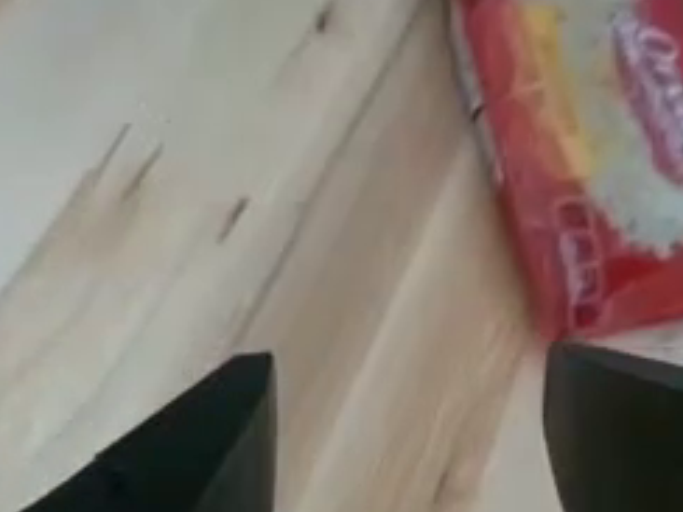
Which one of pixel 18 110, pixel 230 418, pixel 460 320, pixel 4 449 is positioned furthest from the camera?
pixel 460 320

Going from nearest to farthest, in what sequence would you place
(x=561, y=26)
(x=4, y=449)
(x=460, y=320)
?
(x=4, y=449) → (x=460, y=320) → (x=561, y=26)

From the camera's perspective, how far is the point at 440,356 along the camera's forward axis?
10.32 inches

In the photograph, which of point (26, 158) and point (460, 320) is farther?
point (460, 320)

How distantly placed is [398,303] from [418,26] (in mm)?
103

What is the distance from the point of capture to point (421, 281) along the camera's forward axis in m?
0.27

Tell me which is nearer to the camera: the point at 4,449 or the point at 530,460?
the point at 4,449

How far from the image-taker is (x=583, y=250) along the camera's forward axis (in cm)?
28.6

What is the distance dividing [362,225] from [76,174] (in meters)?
0.08

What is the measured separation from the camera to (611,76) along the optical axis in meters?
0.31

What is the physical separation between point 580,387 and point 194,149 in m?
0.18

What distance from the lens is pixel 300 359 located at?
24.2 cm

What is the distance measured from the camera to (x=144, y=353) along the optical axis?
0.736 feet

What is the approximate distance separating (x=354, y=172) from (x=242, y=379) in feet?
0.59

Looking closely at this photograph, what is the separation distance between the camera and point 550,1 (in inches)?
12.22

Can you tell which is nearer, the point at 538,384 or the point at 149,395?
the point at 149,395

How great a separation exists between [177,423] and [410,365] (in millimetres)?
176

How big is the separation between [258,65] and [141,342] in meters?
0.10

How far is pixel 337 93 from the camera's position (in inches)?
11.08

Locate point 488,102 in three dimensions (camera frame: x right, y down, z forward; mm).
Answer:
(47, -50, 293)

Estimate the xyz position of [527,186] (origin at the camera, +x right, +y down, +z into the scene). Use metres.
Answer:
(0.059, -0.022, 0.287)

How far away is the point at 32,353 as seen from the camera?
21.3 cm

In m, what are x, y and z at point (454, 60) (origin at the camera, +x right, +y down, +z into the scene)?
(0.039, -0.067, 0.309)
